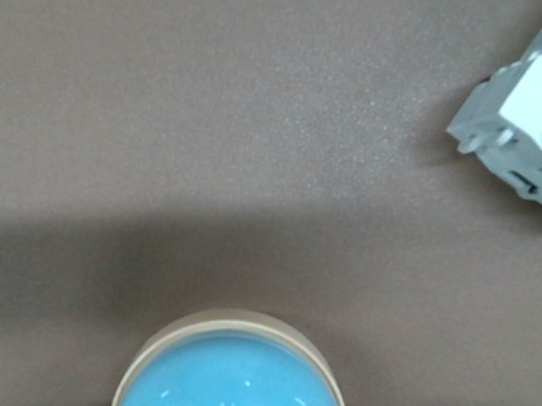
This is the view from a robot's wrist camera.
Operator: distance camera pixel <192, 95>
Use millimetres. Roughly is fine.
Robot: 159 mm
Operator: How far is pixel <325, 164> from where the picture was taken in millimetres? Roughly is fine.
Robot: 161 mm
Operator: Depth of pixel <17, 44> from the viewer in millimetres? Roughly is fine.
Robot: 157 mm
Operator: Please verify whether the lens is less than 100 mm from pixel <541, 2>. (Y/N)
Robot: N
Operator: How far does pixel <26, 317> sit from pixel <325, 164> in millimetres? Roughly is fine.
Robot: 92 mm
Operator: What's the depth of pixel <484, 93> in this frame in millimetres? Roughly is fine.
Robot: 150 mm
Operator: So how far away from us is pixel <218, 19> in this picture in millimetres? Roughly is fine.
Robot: 159 mm
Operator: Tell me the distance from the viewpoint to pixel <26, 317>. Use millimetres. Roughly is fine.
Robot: 158 mm
